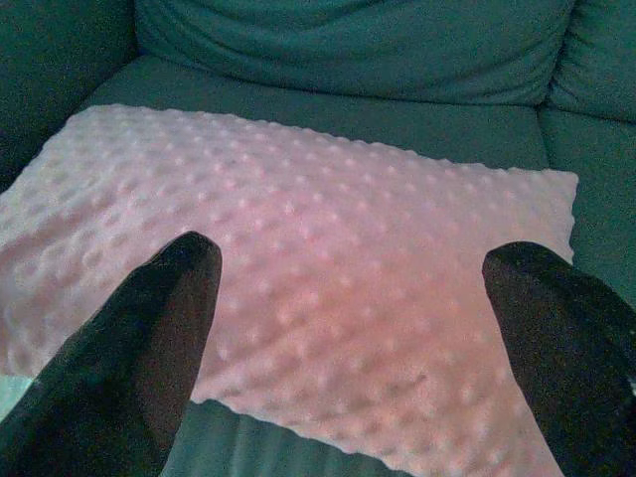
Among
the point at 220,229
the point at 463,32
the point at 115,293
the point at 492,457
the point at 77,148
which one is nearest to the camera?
the point at 115,293

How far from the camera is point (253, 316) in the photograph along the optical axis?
19.1 cm

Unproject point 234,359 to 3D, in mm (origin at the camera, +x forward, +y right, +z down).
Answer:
(191, -42, 60)

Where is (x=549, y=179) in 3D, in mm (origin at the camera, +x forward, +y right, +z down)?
(272, 156, -38)

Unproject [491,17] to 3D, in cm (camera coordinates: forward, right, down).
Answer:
(38.3, 16.4, -21.0)

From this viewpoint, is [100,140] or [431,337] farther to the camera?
[100,140]

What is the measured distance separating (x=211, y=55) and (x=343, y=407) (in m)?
0.385

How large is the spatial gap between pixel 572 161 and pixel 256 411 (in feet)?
1.256

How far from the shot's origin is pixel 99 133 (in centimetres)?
26.4

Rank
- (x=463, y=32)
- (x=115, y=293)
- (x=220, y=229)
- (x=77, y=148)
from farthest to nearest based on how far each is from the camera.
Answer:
(x=463, y=32), (x=77, y=148), (x=220, y=229), (x=115, y=293)

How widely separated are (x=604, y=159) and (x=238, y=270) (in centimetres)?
39.0

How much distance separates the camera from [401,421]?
174 mm

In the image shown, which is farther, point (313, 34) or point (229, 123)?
point (313, 34)

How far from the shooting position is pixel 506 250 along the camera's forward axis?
9.7cm

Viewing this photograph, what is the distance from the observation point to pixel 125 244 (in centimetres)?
21.2

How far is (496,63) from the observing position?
40.9cm

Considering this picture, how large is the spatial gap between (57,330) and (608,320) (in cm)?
23.6

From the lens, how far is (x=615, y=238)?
33.2 centimetres

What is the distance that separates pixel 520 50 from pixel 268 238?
0.361m

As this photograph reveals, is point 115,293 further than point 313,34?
No

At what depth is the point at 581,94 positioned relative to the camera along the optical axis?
431mm

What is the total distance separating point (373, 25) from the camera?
0.381 m

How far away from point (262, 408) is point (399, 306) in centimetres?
8.4
